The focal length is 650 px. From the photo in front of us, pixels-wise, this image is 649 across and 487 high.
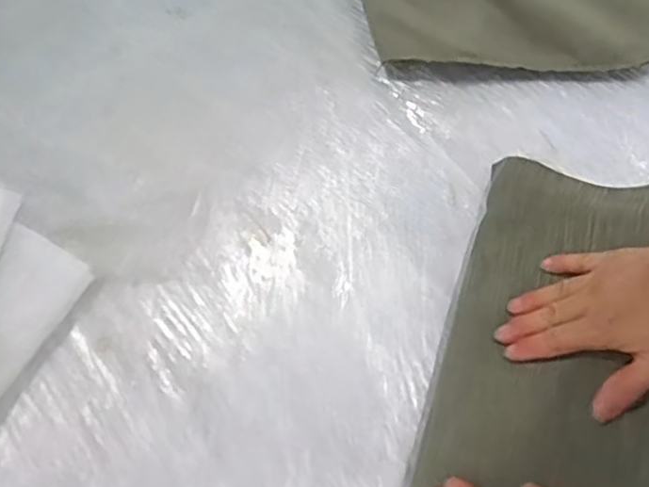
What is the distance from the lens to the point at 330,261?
27.04 inches

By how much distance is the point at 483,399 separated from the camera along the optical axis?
56.7cm

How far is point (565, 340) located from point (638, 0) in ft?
1.372

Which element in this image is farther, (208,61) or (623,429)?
(208,61)

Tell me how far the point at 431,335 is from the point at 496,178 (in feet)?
0.566

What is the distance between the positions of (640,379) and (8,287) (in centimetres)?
56.3

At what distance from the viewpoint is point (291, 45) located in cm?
78.5

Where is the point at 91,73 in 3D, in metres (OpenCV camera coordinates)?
(-0.265, -0.203, 0.805)

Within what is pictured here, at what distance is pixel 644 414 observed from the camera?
1.638ft

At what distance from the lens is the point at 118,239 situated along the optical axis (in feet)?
2.340

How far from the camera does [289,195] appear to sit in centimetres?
71.4

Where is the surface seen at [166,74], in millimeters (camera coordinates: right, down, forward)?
(-181, -201, 793)

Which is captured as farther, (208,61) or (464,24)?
(208,61)

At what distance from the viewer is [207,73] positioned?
0.790 meters

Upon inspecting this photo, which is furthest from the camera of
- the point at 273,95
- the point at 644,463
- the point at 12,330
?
the point at 273,95

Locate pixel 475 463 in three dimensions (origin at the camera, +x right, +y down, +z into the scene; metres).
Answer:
(0.127, 0.179, 0.552)

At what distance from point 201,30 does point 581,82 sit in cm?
46.6

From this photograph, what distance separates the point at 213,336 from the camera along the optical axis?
67.2 cm

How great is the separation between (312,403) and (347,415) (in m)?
0.034

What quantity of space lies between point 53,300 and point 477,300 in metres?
0.400

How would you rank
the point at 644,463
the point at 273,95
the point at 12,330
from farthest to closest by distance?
1. the point at 273,95
2. the point at 12,330
3. the point at 644,463

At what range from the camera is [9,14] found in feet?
2.795

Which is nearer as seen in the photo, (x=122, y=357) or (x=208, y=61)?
(x=122, y=357)
